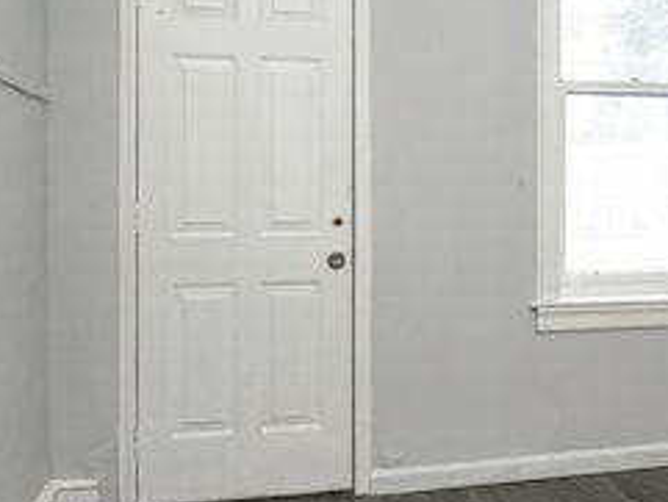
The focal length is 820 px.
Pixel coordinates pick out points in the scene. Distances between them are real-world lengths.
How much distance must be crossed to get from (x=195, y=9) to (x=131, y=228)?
0.85 m

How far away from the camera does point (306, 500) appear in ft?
10.6

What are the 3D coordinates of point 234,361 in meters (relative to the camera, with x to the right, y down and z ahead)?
(-0.36, 0.41, 3.22)

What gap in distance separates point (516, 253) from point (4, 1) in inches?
80.9

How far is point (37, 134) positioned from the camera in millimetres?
2892

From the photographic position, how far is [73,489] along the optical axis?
3166mm

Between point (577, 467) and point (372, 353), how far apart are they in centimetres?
100

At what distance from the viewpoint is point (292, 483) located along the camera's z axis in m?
3.26

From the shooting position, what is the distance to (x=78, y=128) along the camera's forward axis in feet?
10.1

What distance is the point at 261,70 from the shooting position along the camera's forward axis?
10.2 feet

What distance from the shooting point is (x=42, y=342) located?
3.03 m

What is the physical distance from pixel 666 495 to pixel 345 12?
2252 mm

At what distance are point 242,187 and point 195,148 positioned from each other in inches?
8.9

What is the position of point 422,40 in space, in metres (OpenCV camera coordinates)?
(0.36, -0.84, 3.18)

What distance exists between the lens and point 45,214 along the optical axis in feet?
10.0

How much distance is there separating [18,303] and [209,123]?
3.09 feet

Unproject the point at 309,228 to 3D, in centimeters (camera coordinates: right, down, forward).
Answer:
(-8, -10, 320)

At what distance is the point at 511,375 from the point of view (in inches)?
132
